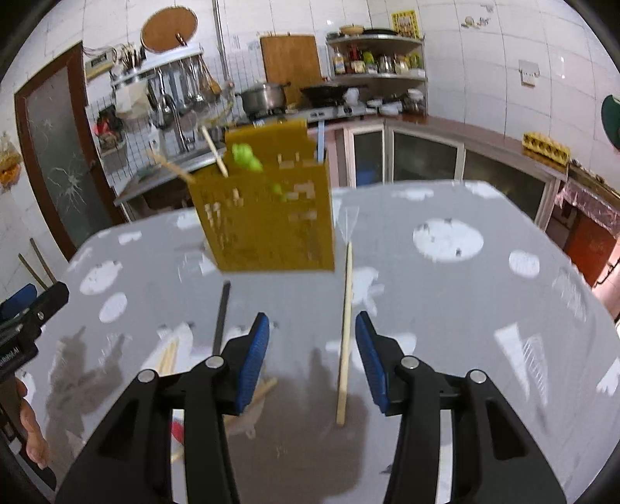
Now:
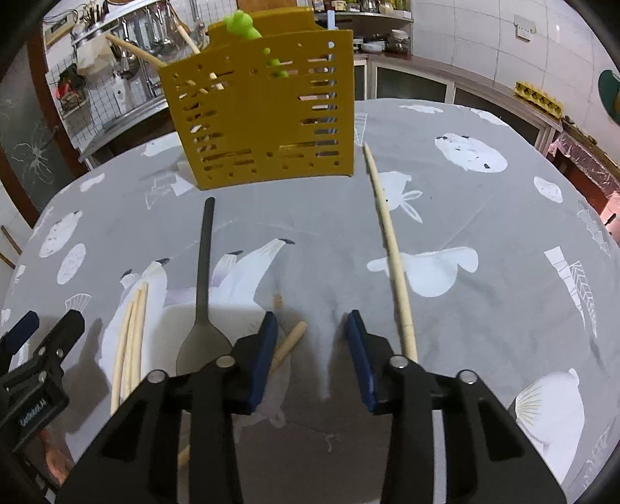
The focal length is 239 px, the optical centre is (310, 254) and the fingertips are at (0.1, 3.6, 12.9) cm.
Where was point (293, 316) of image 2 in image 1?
[270, 375]
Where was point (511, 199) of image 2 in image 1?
[472, 284]
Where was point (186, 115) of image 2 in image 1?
[209, 219]
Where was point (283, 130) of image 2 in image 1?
[279, 238]
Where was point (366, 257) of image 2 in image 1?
[326, 341]
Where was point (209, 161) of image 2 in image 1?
[227, 253]
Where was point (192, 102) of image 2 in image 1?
[214, 211]
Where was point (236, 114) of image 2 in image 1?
[246, 224]
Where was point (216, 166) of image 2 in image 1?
[232, 258]
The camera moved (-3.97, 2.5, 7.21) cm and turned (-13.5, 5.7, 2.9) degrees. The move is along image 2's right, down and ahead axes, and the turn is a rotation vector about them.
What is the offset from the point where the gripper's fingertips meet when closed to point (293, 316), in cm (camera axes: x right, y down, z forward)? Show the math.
Match in image 1: (270, 375)
Lens distortion: too large to triangulate
Depth ~ 12.8 cm
Right of the camera = (x - centre x) * depth / focal length = (293 - 310) * 12.8 / 239 = -0.9 cm
Down from the camera = (y - centre y) * depth / focal length = (316 - 254) * 12.8 / 239 = 3.3 cm
Offset = (right, down, depth) - fingertips = (-0.9, 3.3, 12.8) - (0.1, 3.6, 12.9) = (-1.0, -0.3, -0.1) cm
Is that point where the fingertips would close? yes
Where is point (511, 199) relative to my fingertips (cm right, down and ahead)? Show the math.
Match in image 1: (472, 284)
Lens distortion: too large to triangulate
Depth ~ 17.3 cm
Right of the camera ~ 20.3 cm
Down from the camera ~ -5.5 cm
Offset = (right, down, depth) - fingertips = (20.3, -5.5, 17.3) - (0.1, 3.6, 12.9) = (20.2, -9.1, 4.4) cm
Is that point where the fingertips would close? no
